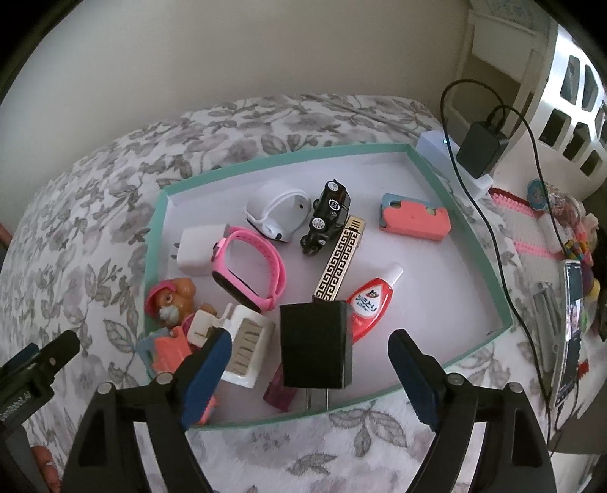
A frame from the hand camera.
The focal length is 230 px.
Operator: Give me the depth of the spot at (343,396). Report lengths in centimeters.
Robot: 15.1 centimeters, roughly.
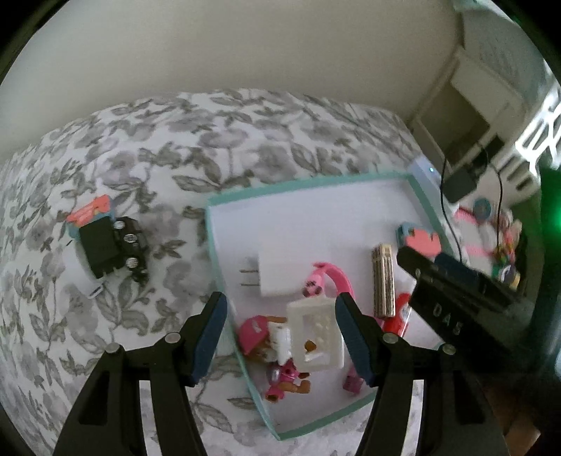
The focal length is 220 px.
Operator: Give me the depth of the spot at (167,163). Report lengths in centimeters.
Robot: 23.8 centimeters, roughly.
